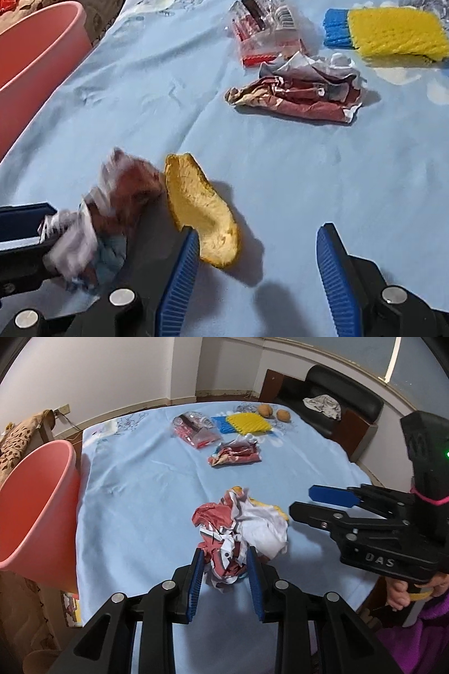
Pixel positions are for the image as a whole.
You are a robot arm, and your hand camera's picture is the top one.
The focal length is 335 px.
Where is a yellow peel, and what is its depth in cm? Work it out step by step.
Location: (204, 210)
Edge pixels: (176, 227), (219, 195)
Apparent span = sqrt((219 - 176)^2 + (227 - 195)^2) = 54 px
Actual span ≈ 2.8 cm
Depth = focal length * actual span / apparent span = 335 * 2.8 / 54 = 17.4 cm
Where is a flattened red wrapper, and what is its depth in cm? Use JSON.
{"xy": [301, 94], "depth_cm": 20.7}
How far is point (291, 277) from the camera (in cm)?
14.9
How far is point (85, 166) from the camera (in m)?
0.213
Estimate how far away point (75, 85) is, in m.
0.264
